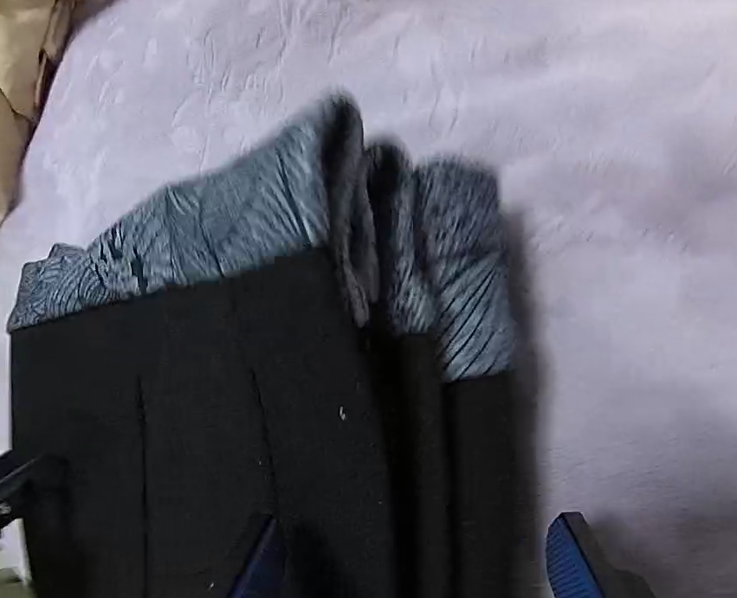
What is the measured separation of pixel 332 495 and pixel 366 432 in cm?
1.8

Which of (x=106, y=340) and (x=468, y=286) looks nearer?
(x=468, y=286)

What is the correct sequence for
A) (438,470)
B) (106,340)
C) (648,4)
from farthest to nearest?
(106,340) > (648,4) > (438,470)

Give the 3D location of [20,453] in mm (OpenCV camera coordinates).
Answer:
(-200, 77, 245)

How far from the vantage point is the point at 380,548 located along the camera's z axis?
109mm

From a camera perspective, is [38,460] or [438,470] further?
[38,460]

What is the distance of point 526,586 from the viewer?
0.136 meters

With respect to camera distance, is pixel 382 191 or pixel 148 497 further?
pixel 148 497

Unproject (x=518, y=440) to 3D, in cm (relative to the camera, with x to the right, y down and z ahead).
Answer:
(4.3, 4.0, 14.5)

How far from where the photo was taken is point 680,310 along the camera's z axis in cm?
12.6

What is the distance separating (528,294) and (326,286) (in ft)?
0.212

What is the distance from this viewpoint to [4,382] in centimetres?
46.9

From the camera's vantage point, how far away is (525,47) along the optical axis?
0.171m

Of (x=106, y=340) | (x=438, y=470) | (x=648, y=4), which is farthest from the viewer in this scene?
(x=106, y=340)

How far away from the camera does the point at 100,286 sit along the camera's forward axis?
0.618 ft

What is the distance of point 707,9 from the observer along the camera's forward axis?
5.15 inches

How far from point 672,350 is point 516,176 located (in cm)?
7.4

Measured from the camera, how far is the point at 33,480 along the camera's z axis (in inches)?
7.93

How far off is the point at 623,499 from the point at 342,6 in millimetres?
223

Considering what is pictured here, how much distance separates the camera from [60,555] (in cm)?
21.5

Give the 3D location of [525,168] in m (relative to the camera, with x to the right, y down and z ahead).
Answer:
(0.049, -0.043, 0.163)

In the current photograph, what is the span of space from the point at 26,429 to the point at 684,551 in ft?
0.982

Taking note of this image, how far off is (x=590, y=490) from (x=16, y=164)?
1.919 ft
